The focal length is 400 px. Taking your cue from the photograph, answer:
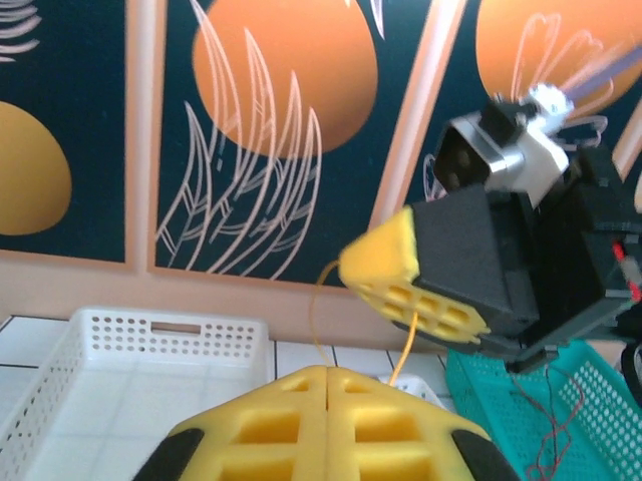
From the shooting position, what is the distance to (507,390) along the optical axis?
66.7cm

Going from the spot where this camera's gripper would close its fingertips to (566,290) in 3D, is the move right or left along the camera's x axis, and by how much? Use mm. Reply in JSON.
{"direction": "right", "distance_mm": 85}

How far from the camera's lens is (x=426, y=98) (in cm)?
53.2

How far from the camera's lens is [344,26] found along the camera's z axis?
48.1 centimetres

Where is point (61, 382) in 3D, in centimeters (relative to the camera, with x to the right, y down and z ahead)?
(-31.0, 16.8, 47.3)

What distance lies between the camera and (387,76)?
51.4 cm

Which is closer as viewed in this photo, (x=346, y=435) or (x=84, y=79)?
(x=346, y=435)

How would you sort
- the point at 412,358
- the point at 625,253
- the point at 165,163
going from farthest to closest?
the point at 412,358 → the point at 165,163 → the point at 625,253

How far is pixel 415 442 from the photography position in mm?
63

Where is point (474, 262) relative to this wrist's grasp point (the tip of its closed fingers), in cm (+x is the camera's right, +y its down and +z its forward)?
(5.8, -2.7, 5.8)

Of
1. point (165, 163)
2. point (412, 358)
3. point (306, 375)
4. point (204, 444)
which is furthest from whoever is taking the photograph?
point (412, 358)

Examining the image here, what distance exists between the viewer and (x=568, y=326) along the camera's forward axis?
0.138 m

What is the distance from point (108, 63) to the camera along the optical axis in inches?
18.38

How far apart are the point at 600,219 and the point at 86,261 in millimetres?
619

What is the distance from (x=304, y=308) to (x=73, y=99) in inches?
17.05

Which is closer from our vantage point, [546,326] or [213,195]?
[546,326]

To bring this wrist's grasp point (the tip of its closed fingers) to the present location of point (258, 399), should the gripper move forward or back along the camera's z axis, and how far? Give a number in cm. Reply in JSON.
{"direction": "back", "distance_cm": 2.0}

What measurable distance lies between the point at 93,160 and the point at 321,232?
323mm

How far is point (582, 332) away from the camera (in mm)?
141

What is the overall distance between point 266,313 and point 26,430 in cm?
33.8

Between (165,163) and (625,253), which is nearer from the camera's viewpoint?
(625,253)

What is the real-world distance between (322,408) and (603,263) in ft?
0.356

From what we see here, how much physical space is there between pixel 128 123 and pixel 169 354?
0.319 meters

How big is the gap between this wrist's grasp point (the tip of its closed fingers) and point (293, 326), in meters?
0.588

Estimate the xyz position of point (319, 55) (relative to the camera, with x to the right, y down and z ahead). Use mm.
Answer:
(1, -234, 492)

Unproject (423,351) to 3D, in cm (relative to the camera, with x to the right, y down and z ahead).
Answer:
(19.1, 19.8, 72.2)

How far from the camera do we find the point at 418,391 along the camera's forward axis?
1.730 ft
